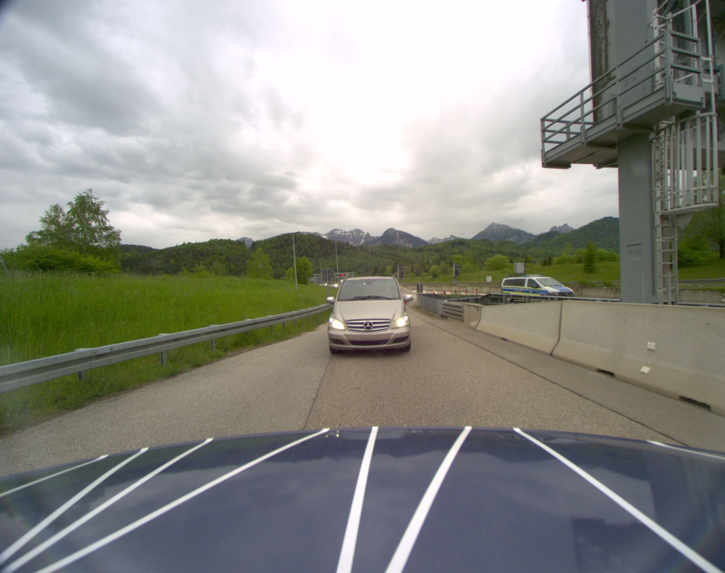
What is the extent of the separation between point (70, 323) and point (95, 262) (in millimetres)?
16075

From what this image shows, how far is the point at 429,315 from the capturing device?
15042 mm

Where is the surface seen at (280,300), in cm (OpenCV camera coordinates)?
(-486, 86, 1691)

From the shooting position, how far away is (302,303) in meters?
18.1

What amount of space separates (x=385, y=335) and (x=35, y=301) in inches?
376

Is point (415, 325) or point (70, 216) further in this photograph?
point (70, 216)

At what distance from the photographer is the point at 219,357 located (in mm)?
7024

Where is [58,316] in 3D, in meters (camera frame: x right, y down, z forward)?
(-7.01, 0.70, 6.77)

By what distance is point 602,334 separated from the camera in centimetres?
443

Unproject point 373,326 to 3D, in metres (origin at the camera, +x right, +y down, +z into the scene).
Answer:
(0.26, 0.85, 5.77)

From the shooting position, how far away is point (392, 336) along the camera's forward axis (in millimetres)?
5720

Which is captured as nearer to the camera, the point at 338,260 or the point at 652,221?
the point at 652,221

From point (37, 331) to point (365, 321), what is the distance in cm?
693

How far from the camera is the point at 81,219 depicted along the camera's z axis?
31398 millimetres

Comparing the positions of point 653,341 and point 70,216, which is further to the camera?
point 70,216

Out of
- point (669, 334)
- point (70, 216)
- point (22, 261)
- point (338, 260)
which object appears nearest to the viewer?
point (669, 334)

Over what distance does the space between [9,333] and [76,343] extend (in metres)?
1.01

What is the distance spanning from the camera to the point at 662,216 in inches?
232

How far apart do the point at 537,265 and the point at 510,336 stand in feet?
243

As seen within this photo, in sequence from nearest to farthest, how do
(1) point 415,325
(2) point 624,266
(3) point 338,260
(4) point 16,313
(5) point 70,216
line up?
1. (2) point 624,266
2. (4) point 16,313
3. (1) point 415,325
4. (5) point 70,216
5. (3) point 338,260

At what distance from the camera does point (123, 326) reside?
7.98m

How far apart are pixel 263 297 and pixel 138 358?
1194 centimetres

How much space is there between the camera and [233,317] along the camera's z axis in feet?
36.2
